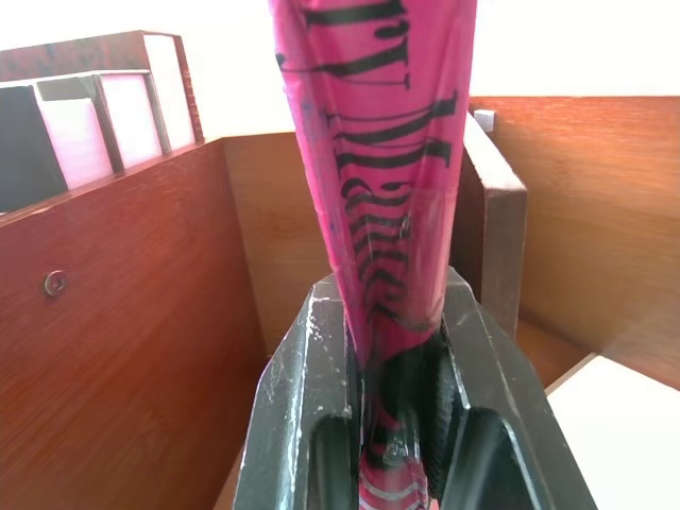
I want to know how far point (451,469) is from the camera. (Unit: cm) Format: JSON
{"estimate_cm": 6.1}
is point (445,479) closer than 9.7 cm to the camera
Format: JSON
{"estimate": true}
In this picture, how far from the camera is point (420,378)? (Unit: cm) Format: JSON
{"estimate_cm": 6.6}
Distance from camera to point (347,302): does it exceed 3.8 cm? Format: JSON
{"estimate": true}
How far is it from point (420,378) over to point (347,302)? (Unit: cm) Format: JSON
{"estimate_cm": 1.8}
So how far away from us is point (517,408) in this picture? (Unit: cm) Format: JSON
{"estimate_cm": 5.7}
